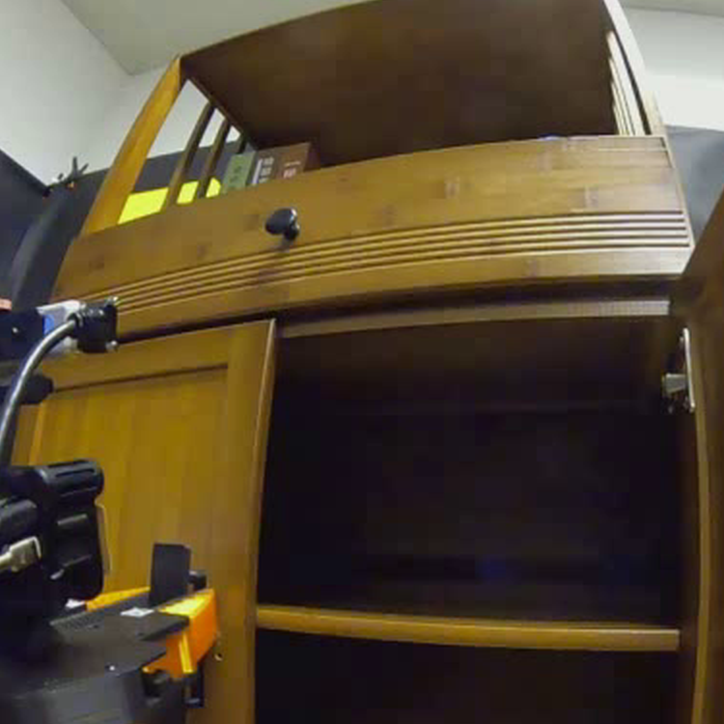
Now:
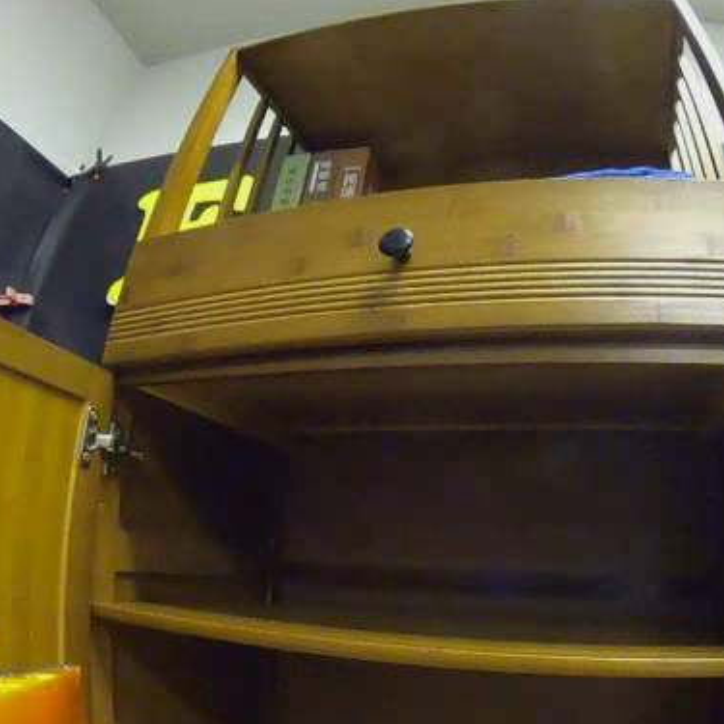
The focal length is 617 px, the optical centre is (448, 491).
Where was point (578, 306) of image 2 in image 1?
[453, 266]
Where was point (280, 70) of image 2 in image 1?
[223, 72]
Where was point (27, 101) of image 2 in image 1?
[7, 114]
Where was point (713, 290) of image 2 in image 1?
[593, 241]
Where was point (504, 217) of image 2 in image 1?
[388, 188]
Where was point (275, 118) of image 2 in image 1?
[223, 119]
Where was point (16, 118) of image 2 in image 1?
out of view
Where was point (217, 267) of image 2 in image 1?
[134, 258]
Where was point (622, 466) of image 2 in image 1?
[563, 446]
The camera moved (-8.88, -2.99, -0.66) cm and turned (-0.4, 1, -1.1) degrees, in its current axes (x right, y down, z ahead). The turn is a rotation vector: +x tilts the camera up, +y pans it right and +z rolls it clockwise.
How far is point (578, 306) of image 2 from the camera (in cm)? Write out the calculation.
In image 1: (453, 266)
Lens distortion: too large to triangulate
Depth by eye ≈ 38.9 cm
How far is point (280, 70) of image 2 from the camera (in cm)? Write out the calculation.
In image 1: (223, 72)
Lens distortion: too large to triangulate
Depth by eye ≈ 64.1 cm
